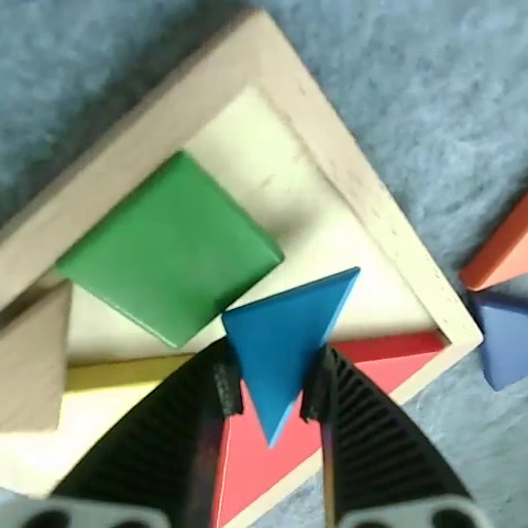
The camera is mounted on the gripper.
the green square, width
(A) 15.3 centimetres
(B) 7.2 centimetres
(C) 3.3 centimetres
(D) 1.6 centimetres
(C)
Please determine how far apart the red triangle at (383, 356) and the green square at (168, 259) are.
(A) 7.1 centimetres
(B) 10.3 centimetres
(A)
Say which is nearer to the lens: the wood-coloured triangle at (9, 369) or the red triangle at (383, 356).
(A) the wood-coloured triangle
(B) the red triangle
(A)
